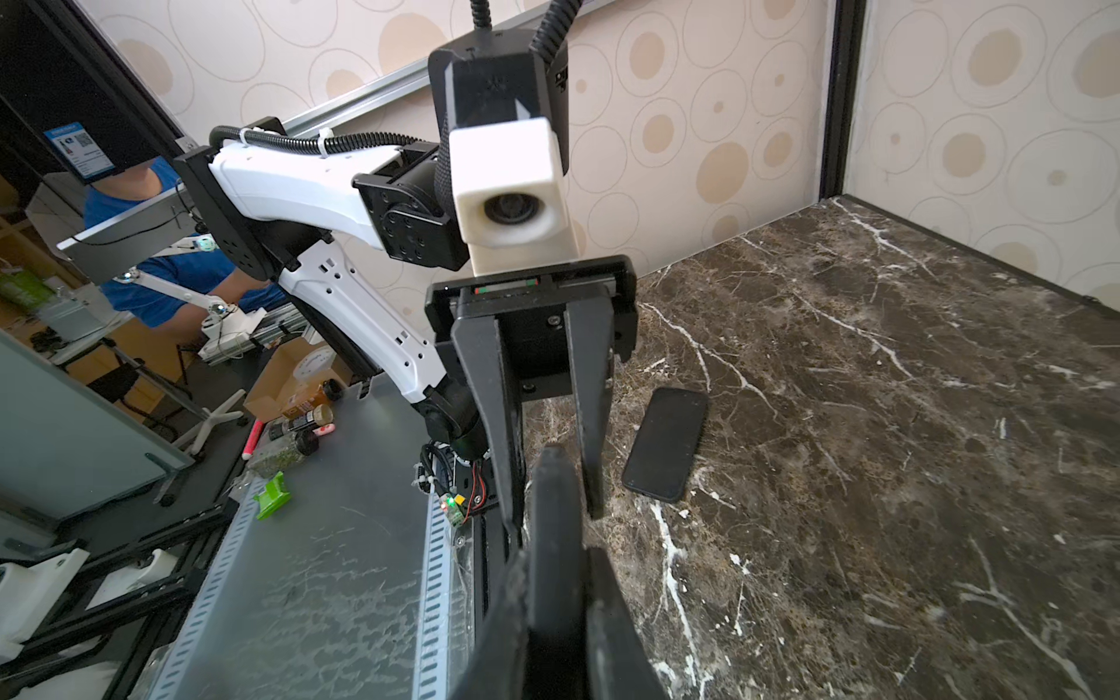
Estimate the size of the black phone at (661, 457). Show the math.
Physical size ~ 14.8 cm
Endpoints: (649, 495), (683, 389)
Size in pixels = sqrt((683 - 649)**2 + (495 - 389)**2) = 111 px
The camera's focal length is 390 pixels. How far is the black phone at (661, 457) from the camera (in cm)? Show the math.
Distance from the camera = focal length * physical size / size in pixels = 390 * 14.8 / 111 = 52.0 cm
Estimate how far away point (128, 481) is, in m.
2.123
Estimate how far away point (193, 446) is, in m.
2.255
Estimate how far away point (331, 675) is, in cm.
43.0
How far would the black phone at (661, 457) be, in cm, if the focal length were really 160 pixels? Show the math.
Distance from the camera = focal length * physical size / size in pixels = 160 * 14.8 / 111 = 21.3 cm
